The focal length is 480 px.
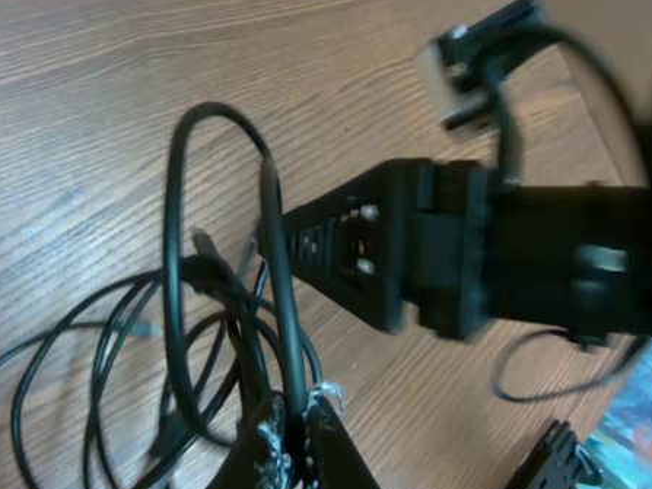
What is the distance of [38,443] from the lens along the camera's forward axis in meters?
0.322

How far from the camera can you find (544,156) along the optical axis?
0.718 meters

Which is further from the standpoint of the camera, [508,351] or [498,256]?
[508,351]

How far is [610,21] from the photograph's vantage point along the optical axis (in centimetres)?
73.8

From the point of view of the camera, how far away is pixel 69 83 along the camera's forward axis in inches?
14.97

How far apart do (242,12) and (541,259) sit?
0.428 metres

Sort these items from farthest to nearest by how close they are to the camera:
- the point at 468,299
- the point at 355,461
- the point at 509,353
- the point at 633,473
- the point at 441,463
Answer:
the point at 633,473
the point at 509,353
the point at 441,463
the point at 468,299
the point at 355,461

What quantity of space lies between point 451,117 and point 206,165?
280mm

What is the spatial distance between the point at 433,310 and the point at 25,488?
318mm

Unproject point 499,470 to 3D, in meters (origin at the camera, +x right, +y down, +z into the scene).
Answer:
(0.199, 0.260, 0.548)

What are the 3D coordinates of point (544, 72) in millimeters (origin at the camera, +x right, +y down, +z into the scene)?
(345, -272, 764)

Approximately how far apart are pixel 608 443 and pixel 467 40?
1.224 m

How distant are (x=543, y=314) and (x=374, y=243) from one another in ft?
0.225

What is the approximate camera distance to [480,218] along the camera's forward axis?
0.173 m

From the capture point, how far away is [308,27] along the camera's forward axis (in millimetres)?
527

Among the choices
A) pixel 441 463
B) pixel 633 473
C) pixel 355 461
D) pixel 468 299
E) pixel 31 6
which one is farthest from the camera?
pixel 633 473

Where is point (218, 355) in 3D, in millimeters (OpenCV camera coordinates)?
(-93, 95, 402)

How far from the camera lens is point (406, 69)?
0.597 m

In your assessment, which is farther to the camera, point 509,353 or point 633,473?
point 633,473

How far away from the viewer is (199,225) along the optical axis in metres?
0.415

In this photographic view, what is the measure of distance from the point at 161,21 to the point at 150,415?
1.150 ft

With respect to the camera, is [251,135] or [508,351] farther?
[508,351]

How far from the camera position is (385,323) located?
0.590ft
